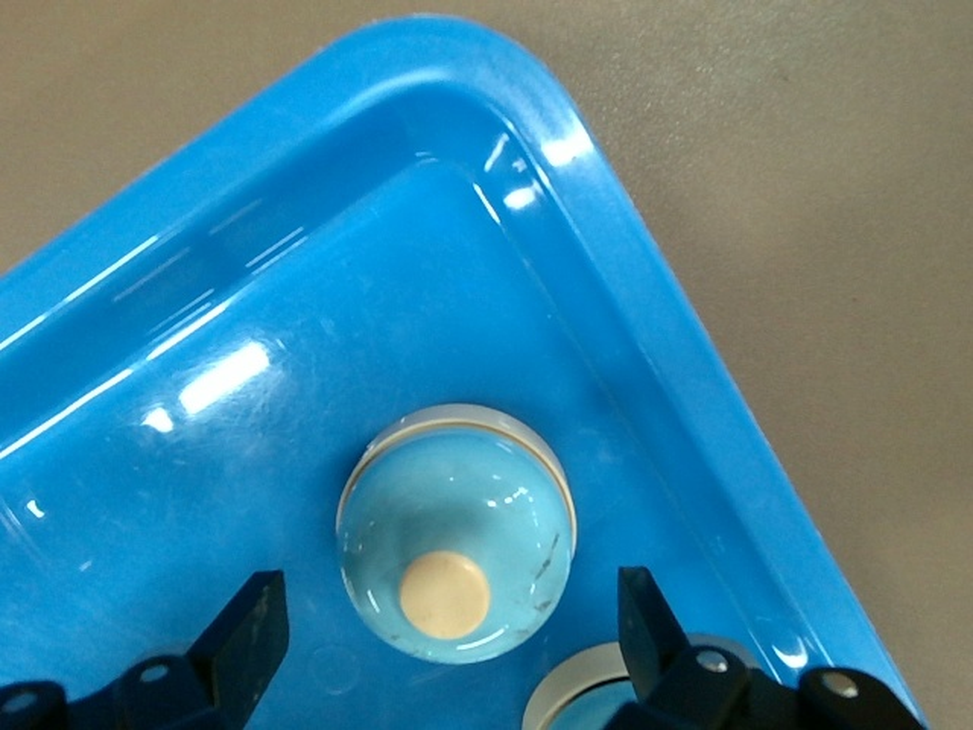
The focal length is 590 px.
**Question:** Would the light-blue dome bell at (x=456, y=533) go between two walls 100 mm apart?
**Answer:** Yep.

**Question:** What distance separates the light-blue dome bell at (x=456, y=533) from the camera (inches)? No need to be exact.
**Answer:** 5 in.

